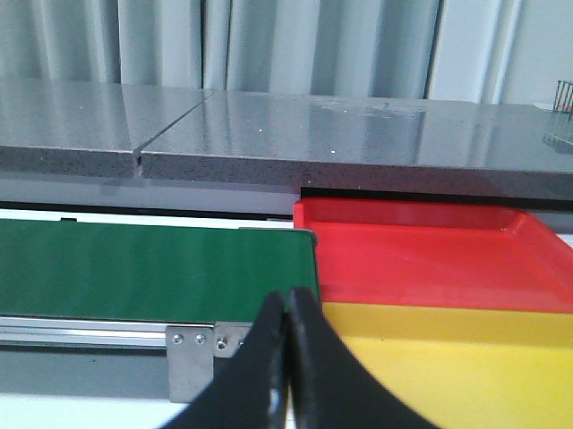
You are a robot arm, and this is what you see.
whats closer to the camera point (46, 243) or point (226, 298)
point (226, 298)
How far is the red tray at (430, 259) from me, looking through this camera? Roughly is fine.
54 centimeters
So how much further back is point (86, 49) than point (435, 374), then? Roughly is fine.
84 centimeters
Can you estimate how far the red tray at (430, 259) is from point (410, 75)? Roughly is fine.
80 centimeters
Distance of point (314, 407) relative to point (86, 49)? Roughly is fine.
133 centimeters
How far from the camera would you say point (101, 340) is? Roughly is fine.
31 centimeters
